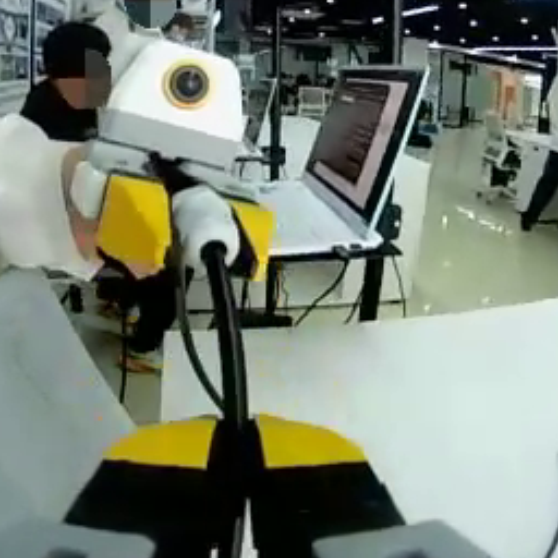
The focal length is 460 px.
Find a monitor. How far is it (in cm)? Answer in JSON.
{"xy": [365, 129], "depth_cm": 67.7}
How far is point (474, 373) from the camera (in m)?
0.533
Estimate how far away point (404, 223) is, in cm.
216.1
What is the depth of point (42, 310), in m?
0.334
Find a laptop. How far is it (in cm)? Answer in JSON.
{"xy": [325, 210], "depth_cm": 72.4}
